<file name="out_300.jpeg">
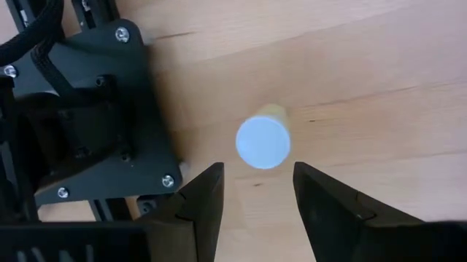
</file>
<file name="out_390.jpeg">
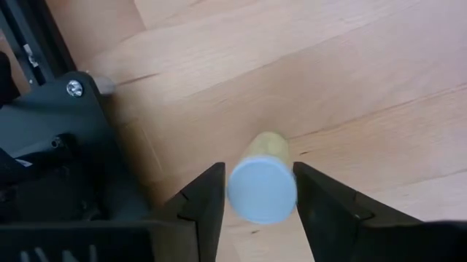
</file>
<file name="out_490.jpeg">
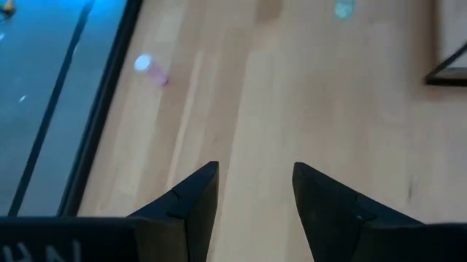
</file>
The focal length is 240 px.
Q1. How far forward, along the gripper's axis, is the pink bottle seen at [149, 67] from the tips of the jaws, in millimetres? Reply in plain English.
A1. The pink bottle seen at [149, 67] is 283 mm ahead.

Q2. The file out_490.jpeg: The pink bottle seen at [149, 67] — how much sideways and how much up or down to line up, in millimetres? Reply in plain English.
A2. Move the gripper 144 mm to the left and 27 mm up.

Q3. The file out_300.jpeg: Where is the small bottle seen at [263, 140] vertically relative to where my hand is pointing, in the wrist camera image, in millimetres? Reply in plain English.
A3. Should be 15 mm up.

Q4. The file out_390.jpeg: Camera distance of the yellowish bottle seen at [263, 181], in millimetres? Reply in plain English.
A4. That's 86 mm.

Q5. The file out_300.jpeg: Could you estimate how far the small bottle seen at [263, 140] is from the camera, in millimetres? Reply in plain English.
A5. Maybe 110 mm.

